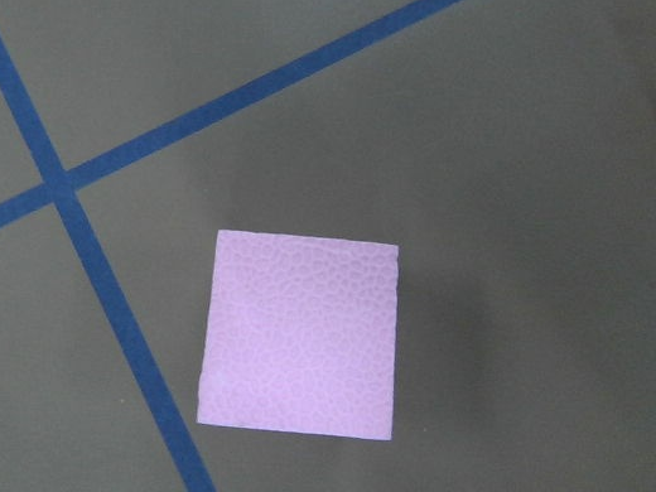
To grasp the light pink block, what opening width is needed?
2.3 in
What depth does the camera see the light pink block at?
7.2 in
